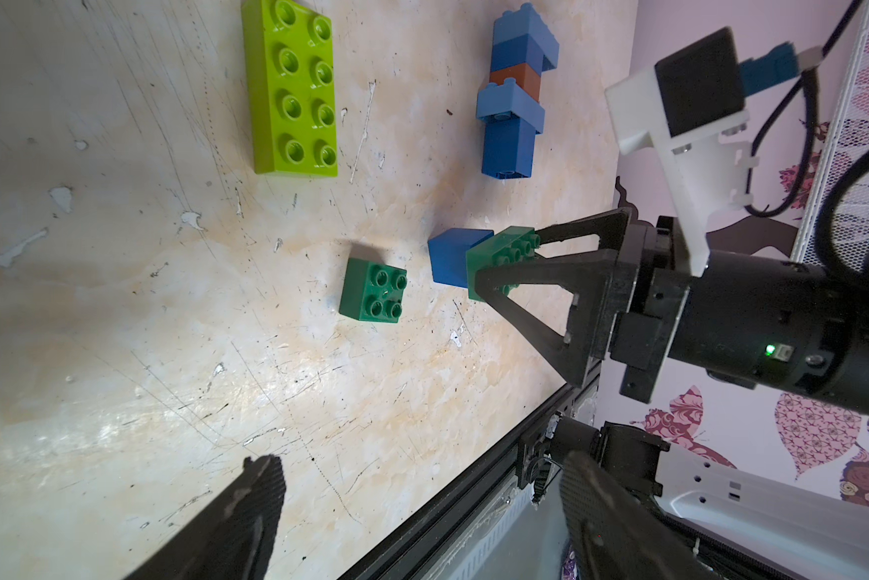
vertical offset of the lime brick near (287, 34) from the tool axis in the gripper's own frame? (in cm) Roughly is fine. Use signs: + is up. 11
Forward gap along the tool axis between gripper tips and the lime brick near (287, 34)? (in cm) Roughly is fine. 10
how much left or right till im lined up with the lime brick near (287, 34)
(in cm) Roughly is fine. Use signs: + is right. -5
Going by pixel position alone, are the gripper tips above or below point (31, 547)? Above.
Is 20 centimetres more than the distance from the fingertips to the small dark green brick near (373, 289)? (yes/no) Yes.
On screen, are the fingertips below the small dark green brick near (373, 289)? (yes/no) Yes.
